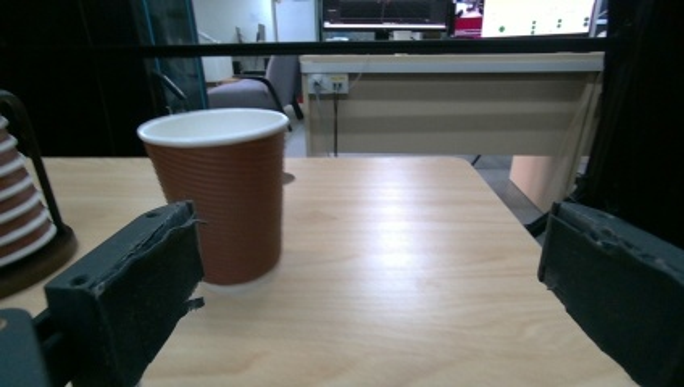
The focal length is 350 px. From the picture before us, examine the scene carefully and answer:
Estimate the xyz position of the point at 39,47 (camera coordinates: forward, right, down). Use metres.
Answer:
(1.164, -1.006, -0.487)

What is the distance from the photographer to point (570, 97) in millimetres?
1437

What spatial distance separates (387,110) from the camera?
1.517 meters

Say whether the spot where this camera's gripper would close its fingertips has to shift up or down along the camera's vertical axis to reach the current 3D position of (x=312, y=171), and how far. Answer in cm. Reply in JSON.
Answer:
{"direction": "up", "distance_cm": 3.4}

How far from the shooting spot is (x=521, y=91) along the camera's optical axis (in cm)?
144.5

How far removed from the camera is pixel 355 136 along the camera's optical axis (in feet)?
5.159

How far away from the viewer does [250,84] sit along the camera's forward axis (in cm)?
316.6

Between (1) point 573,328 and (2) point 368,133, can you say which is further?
(2) point 368,133

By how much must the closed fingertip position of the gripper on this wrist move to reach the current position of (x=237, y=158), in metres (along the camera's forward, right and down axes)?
(0.079, -0.065, -0.025)

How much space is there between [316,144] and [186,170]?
1.426 metres

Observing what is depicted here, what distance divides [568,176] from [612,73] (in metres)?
0.547

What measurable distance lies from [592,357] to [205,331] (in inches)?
8.43

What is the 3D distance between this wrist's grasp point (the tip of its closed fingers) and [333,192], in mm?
278

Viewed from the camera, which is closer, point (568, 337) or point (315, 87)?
point (568, 337)

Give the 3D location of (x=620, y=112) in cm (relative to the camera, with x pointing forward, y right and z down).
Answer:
(104.7, 84.1, -24.4)

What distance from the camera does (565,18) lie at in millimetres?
1600

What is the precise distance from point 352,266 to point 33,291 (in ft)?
0.732

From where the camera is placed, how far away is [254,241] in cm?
22.7

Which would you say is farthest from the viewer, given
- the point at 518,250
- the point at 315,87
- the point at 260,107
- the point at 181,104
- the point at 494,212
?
the point at 260,107

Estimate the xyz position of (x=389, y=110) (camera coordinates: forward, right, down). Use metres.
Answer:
(1.517, 0.211, -0.358)

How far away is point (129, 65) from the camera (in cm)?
132.5

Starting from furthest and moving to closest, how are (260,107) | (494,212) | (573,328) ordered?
(260,107), (494,212), (573,328)

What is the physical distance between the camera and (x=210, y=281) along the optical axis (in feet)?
0.779

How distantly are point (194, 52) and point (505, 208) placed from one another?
41.78 inches

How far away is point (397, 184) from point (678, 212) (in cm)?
114.0

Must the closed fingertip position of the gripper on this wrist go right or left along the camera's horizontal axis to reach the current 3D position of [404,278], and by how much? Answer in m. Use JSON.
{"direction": "right", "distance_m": 0.036}

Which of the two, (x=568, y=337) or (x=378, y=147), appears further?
(x=378, y=147)
